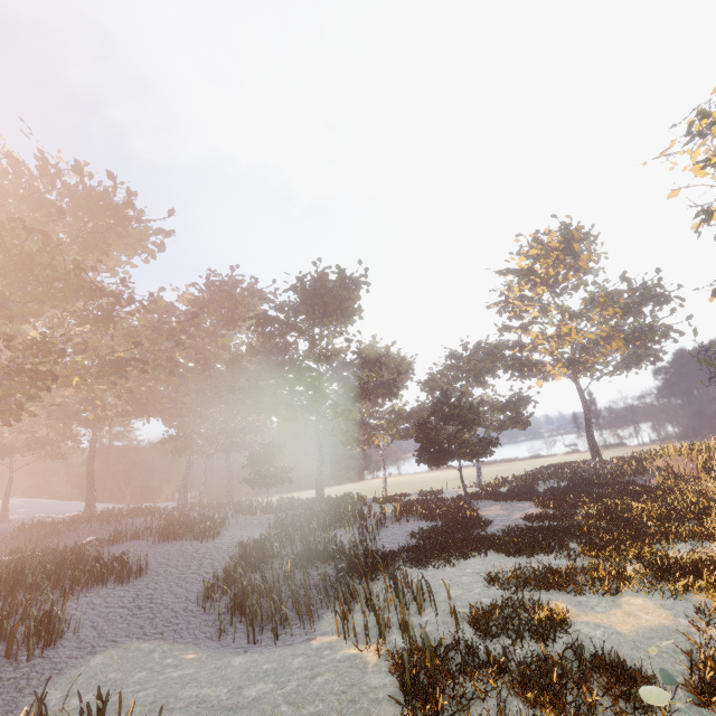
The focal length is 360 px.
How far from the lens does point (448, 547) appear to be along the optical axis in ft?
57.9

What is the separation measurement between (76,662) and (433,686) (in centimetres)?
1171

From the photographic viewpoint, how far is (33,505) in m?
60.8

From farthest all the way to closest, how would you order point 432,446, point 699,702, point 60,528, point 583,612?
1. point 60,528
2. point 432,446
3. point 583,612
4. point 699,702

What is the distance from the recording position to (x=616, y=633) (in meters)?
9.06

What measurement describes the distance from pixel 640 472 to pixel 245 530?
111ft

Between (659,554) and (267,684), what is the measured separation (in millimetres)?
14169

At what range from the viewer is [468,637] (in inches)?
385

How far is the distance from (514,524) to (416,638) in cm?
1370

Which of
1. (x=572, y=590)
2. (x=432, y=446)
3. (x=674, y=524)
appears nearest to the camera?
(x=572, y=590)

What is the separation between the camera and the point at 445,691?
25.5 ft

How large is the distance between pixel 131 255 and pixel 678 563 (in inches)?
2069

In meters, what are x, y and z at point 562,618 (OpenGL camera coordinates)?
(5.68, -7.23, -9.95)

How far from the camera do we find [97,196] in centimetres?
3303

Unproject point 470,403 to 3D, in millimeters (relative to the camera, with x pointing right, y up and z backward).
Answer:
(9746, -3927, -31031)

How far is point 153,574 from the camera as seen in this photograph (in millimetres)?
20922

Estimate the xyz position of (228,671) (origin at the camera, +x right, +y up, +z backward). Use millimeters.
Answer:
(-3654, -8875, -10125)

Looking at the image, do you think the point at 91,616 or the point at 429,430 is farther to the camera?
the point at 429,430

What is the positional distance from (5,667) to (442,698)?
1364cm

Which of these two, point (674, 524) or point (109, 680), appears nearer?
point (109, 680)

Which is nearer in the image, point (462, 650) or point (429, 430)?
point (462, 650)

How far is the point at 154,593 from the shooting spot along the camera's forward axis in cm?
1784

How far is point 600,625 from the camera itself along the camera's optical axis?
950 cm
